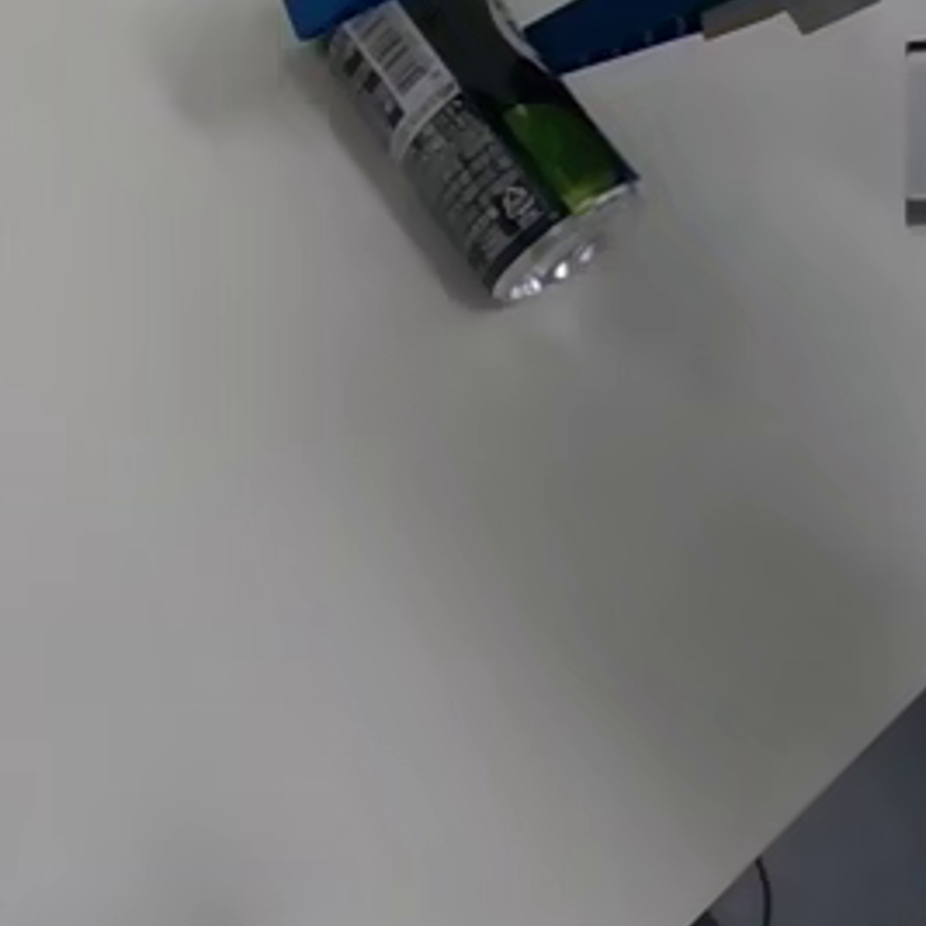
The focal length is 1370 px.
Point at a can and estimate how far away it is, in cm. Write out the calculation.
Location: (521, 185)
Edge pixels: (410, 186), (557, 76)
Size in pixels = √((557 − 410)² + (186 − 76)²) = 184 px
Actual size ≈ 5.2 cm
Distance from the camera = focal length × actual size / size in pixels = 1370 × 5.2 / 184 = 38.7 cm
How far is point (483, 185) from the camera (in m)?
0.369
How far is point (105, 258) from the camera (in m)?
0.352
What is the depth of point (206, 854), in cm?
29.5
